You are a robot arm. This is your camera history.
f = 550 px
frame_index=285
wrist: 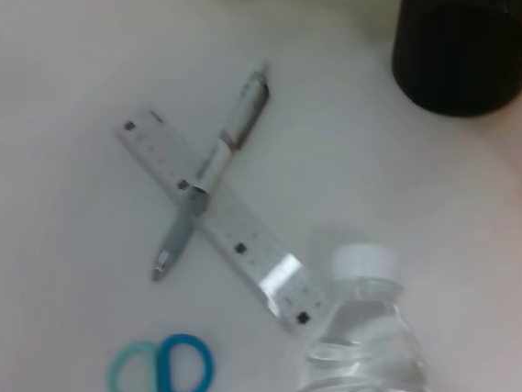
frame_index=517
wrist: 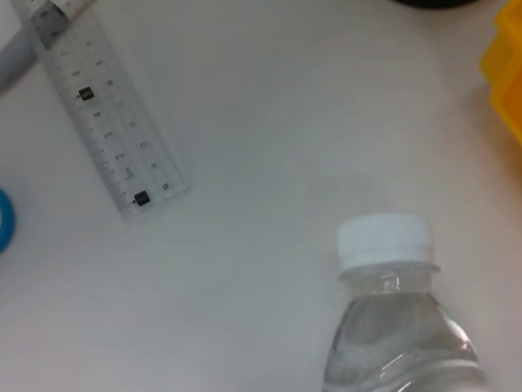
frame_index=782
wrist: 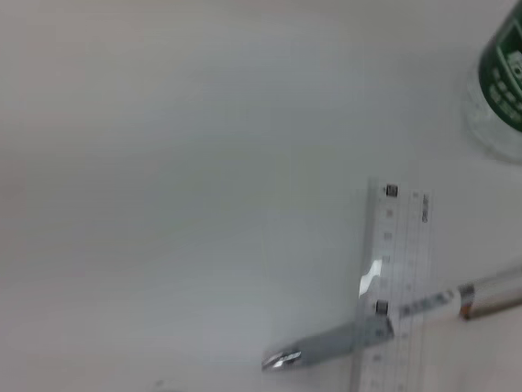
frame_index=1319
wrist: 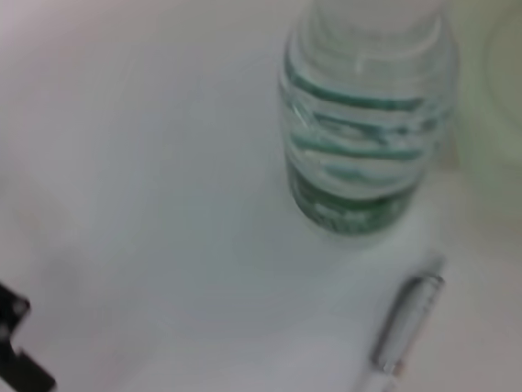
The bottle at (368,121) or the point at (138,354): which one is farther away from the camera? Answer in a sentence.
In this photo, of the bottle at (368,121) and the point at (138,354), the more distant one is the point at (138,354).

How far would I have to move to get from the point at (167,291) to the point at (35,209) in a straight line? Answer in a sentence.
The vector from the point at (167,291) to the point at (35,209) has a length of 8.6 cm.

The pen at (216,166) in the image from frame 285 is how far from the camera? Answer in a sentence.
Judging by eye, the pen at (216,166) in the image from frame 285 is 31.8 cm from the camera.

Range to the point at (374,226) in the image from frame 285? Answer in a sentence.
The camera is separated from the point at (374,226) in the image from frame 285 by 29.8 cm.

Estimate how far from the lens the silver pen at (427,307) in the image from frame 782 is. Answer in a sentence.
The camera sees the silver pen at (427,307) in the image from frame 782 at a depth of 23.3 cm.

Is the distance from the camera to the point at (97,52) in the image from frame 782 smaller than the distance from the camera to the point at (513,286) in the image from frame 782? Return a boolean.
false

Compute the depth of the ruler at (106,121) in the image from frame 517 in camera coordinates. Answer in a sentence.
The range from the camera to the ruler at (106,121) in the image from frame 517 is 23.5 cm.

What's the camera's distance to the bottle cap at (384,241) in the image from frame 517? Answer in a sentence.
Seen from the camera, the bottle cap at (384,241) in the image from frame 517 lies at a depth of 20.1 cm.

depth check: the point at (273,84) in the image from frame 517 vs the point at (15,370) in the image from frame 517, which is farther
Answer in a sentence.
Comparing the point at (273,84) in the image from frame 517 with the point at (15,370) in the image from frame 517, the object at greater depth is the point at (273,84) in the image from frame 517.

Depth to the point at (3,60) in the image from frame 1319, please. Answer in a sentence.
The point at (3,60) in the image from frame 1319 has a depth from the camera of 32.9 cm.

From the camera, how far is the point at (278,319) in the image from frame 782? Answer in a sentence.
The point at (278,319) in the image from frame 782 is at a depth of 23.6 cm.

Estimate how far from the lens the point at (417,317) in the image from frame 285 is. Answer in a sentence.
The image puts the point at (417,317) in the image from frame 285 at a depth of 27.6 cm.

